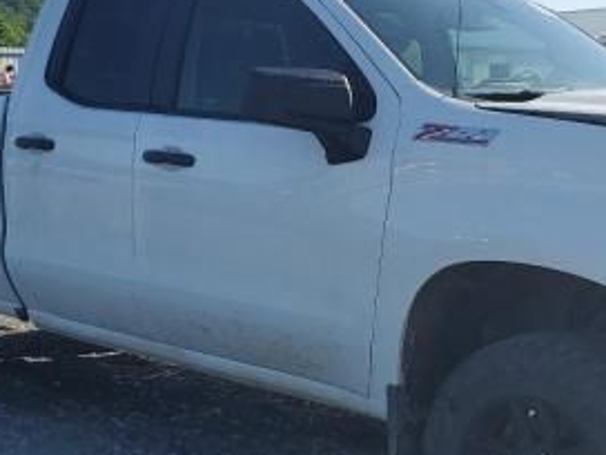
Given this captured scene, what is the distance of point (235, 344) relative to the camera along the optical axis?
14.5 feet

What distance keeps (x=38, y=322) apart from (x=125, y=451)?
728 mm

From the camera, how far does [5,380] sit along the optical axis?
6386mm

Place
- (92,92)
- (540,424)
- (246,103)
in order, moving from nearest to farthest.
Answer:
1. (540,424)
2. (246,103)
3. (92,92)

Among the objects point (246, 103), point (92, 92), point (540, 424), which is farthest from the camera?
point (92, 92)

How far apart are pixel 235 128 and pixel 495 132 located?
3.80 feet

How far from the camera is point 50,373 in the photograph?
6.53 meters

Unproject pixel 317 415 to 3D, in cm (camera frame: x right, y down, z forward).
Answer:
(7, 89, 559)

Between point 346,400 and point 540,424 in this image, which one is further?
point 346,400

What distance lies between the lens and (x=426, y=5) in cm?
453

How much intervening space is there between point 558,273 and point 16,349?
4352 mm

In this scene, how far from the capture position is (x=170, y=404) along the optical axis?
585cm

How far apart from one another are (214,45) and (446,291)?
1489 mm

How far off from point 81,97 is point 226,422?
1.63m

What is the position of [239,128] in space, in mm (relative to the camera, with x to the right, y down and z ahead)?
(-227, -358, 4347)

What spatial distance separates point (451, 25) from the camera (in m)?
4.44

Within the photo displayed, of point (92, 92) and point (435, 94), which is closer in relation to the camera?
point (435, 94)

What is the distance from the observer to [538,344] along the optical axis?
3.47 meters

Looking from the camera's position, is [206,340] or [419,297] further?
[206,340]

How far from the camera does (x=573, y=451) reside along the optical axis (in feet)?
11.1

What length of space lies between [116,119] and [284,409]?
67.0 inches

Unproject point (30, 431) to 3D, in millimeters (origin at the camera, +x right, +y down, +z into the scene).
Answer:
(-1237, 930, 5480)

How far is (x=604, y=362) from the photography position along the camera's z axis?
3319 mm
